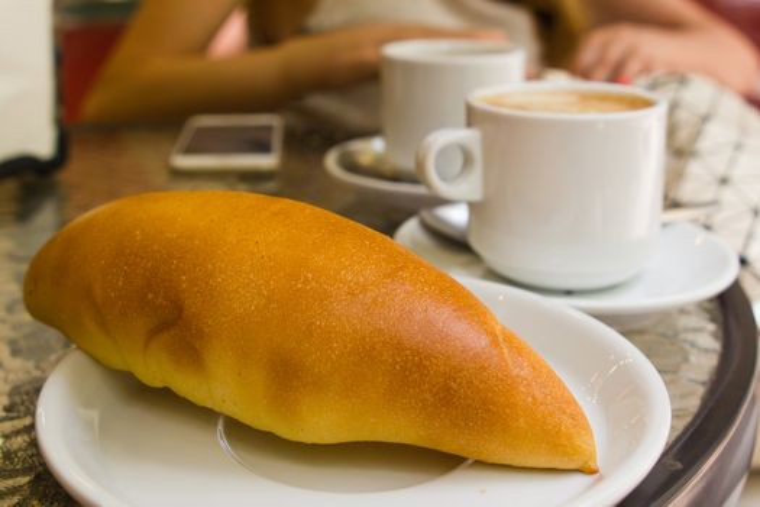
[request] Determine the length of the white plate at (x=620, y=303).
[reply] Maybe 14.4 cm.
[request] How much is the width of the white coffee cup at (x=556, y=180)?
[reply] It measures about 8.4 cm.
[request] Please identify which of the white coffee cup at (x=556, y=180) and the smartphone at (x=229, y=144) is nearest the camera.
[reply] That's the white coffee cup.
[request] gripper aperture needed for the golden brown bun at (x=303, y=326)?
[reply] 7.1 cm or so.
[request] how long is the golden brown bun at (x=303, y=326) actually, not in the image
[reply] Approximately 17.9 cm.
